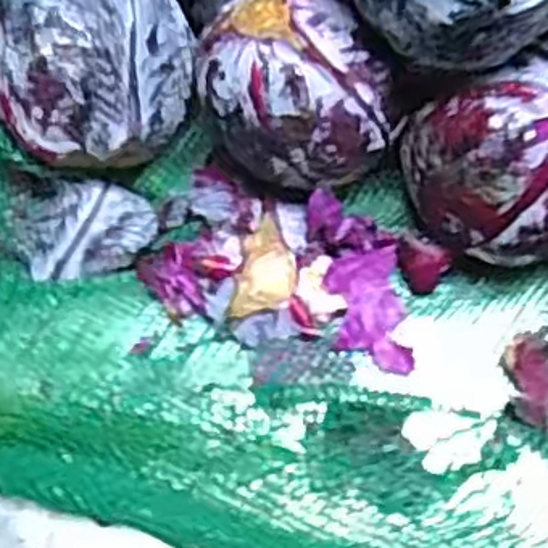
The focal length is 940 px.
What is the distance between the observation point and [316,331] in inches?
20.41

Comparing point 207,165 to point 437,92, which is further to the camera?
point 207,165

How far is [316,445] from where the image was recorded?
46.8 centimetres

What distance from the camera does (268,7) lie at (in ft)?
1.538

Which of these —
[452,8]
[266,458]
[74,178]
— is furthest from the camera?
[74,178]

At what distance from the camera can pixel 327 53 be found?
0.466m

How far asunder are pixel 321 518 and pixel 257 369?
0.092 m

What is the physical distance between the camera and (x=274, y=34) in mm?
463

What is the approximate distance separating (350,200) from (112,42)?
0.518ft

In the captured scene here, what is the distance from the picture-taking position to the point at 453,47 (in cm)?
43.3

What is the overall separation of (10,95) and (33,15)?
4.3 cm

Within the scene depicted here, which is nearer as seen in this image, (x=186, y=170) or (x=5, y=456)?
(x=5, y=456)

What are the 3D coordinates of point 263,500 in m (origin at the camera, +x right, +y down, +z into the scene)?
(-0.005, 0.109, 0.459)

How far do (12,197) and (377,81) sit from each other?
8.65 inches

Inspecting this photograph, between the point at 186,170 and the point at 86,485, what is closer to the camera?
the point at 86,485

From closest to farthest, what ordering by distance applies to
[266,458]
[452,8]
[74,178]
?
[452,8]
[266,458]
[74,178]

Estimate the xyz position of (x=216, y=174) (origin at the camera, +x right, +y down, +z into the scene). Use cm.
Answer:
(-3.4, -5.9, 55.6)

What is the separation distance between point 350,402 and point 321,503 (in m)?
0.052

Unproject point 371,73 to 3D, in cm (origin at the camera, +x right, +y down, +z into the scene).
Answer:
(4.9, -10.2, 47.5)

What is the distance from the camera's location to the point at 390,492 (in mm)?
459

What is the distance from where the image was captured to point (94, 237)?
1.761 ft

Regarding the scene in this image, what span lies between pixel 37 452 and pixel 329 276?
0.179 metres

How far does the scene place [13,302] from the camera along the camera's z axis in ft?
1.759
